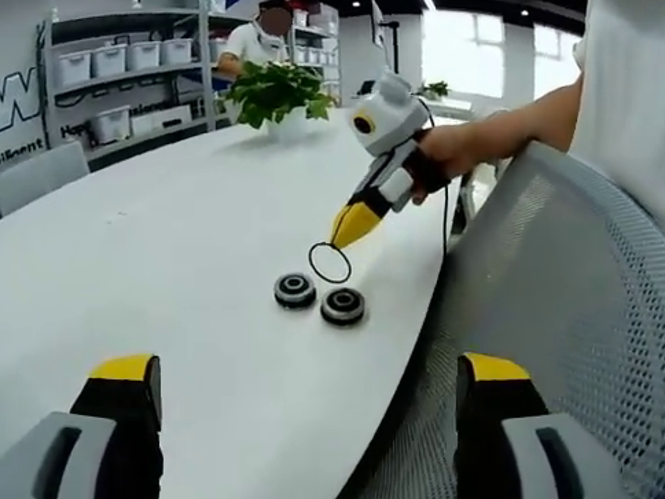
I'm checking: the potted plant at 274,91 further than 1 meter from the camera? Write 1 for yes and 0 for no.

0

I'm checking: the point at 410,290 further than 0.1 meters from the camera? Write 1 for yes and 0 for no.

1

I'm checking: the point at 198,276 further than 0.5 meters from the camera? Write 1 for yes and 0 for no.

0

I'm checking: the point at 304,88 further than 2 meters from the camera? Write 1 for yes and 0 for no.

0

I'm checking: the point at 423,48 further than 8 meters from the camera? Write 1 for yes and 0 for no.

0

